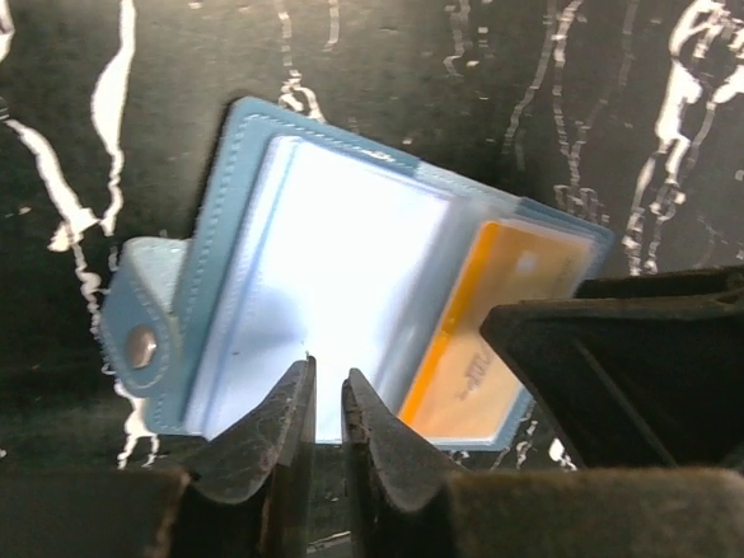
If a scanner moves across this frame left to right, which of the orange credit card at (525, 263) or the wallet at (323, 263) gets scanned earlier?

The wallet.

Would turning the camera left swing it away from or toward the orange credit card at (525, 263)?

Away from.

